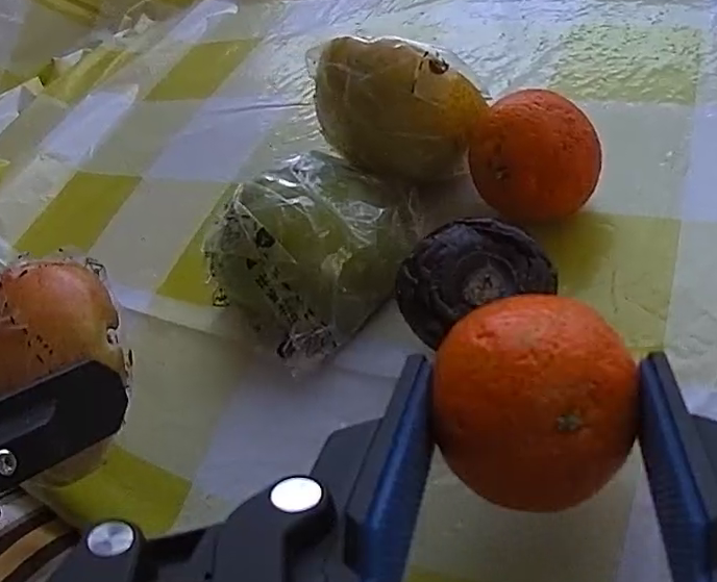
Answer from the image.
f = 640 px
| front-most of the wrapped fruit at pixel (35, 327), the point at (118, 45) | The wrapped fruit at pixel (35, 327). |
| depth reading for the point at (491, 173) | 17.1 cm. |
| depth to the point at (242, 470) | 17.2 cm. |
| more distant of the point at (620, 571) / the point at (127, 540) | The point at (620, 571). |
| farther from lens, the point at (295, 8) or the point at (464, 38) | The point at (295, 8). |
